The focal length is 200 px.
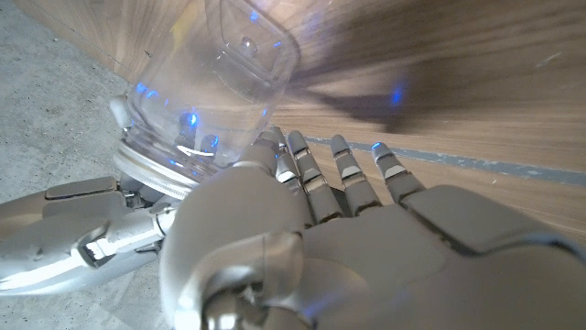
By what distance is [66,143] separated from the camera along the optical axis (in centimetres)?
65.0

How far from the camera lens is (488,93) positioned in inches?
4.59

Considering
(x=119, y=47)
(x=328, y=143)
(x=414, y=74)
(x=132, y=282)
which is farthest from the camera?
(x=132, y=282)

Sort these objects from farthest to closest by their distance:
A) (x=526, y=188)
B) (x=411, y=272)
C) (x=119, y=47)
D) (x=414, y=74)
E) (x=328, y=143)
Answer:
(x=119, y=47) > (x=328, y=143) > (x=526, y=188) > (x=414, y=74) > (x=411, y=272)

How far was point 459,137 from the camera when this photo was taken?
0.158 meters

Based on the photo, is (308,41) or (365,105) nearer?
(308,41)

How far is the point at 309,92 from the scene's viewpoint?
0.675ft

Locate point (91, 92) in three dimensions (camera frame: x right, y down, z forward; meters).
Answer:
(-0.658, -0.247, 0.658)

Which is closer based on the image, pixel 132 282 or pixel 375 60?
pixel 375 60

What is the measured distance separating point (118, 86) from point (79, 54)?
0.112 m

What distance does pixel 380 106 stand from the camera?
0.173 metres

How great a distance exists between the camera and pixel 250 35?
0.454 feet

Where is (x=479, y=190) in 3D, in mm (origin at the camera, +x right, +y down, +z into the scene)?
(194, 14, 212)

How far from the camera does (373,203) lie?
101mm

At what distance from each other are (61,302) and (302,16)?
116.4 cm

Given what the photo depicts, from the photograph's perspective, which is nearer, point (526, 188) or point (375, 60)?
point (375, 60)

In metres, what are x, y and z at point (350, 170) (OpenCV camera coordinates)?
(0.033, -0.002, 0.119)

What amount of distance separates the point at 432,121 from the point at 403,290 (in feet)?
0.484

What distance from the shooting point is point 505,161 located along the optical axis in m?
0.157

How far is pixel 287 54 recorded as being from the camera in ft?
0.485

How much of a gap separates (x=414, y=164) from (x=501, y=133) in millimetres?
95

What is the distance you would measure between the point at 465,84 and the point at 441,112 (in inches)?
1.12

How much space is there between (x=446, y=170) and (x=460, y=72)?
125mm
